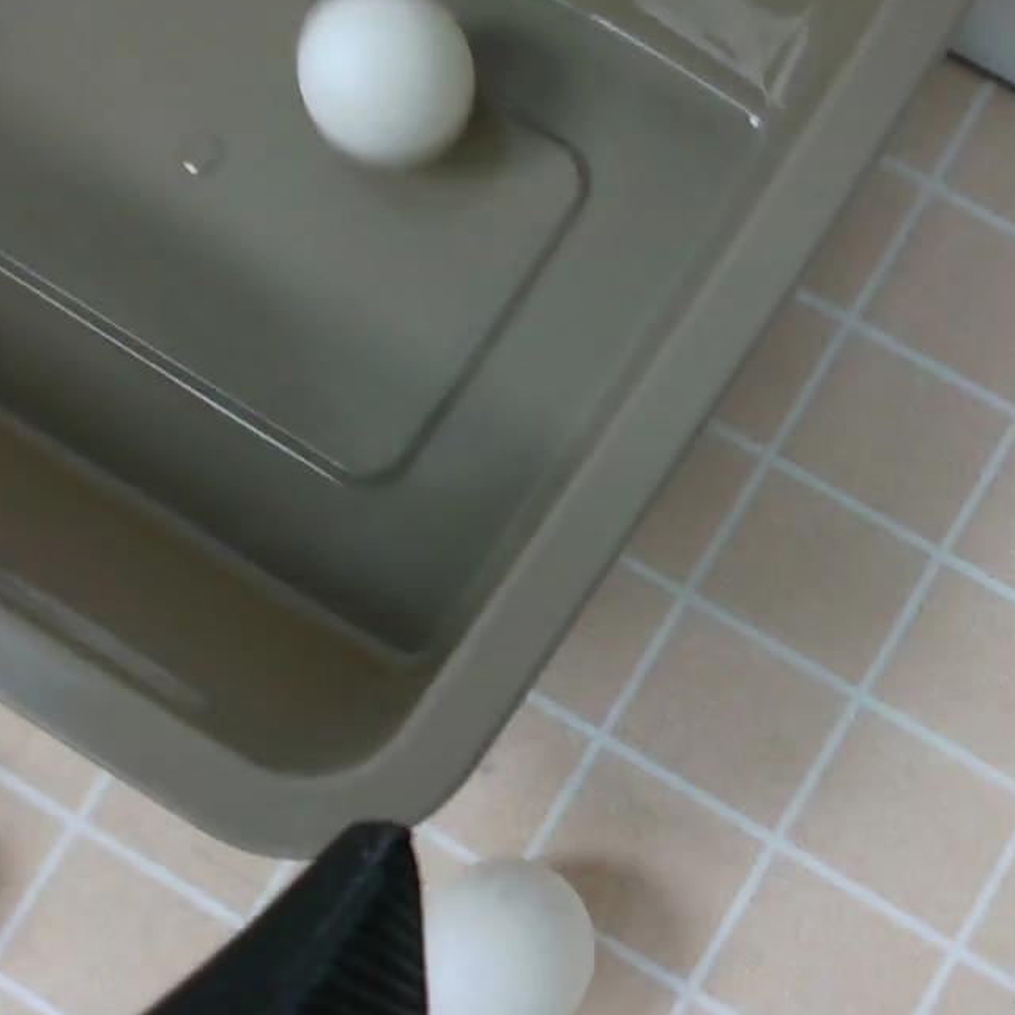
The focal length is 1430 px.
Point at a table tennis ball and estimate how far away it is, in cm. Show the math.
Pixel: (382, 54)
Opposite edges: (298, 72), (473, 72)
Size in pixels = 473 − 298 = 175 px
Physical size ≈ 3.9 cm
Depth = focal length × physical size ÷ size in pixels = 1430 × 3.9 ÷ 175 = 31.9 cm
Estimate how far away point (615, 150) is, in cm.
35.1
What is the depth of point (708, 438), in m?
0.34
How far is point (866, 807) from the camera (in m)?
0.33
